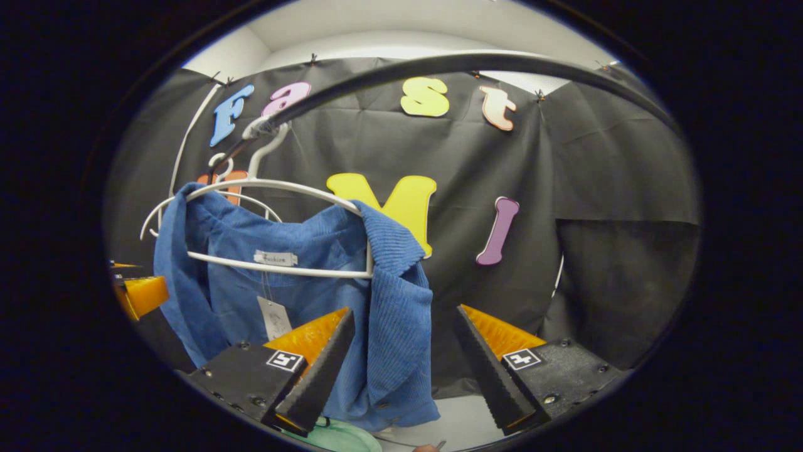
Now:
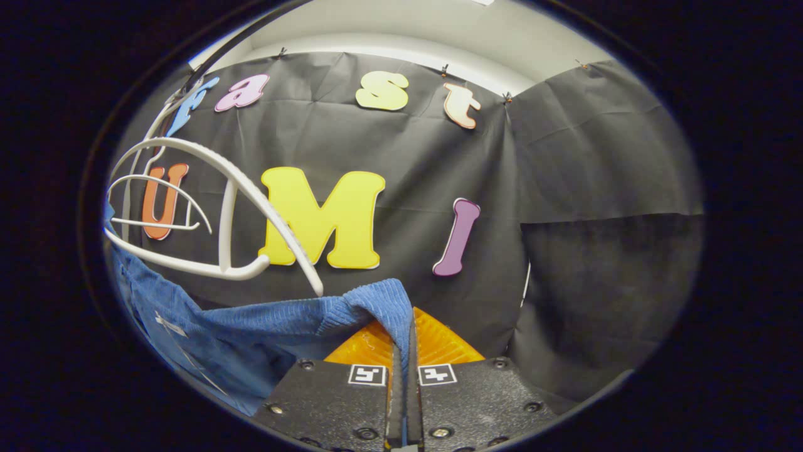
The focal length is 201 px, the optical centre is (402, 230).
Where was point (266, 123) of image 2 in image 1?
[322, 132]
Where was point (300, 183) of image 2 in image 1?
[363, 187]
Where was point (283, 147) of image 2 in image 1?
[342, 154]
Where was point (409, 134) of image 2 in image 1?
[454, 139]
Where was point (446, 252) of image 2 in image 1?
[488, 244]
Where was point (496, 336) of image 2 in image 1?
[528, 323]
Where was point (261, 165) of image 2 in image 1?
[324, 172]
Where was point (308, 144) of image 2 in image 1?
[365, 151]
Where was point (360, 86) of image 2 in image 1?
[403, 94]
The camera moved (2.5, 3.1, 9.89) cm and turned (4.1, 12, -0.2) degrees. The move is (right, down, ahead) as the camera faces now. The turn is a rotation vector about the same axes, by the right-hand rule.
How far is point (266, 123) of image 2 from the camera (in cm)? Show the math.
Same point in image 1: (322, 132)
Lens distortion: too large to triangulate
Depth: about 41.4 cm
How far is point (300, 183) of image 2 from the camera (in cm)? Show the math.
Same point in image 1: (363, 187)
Lens distortion: too large to triangulate
Depth: about 46.7 cm
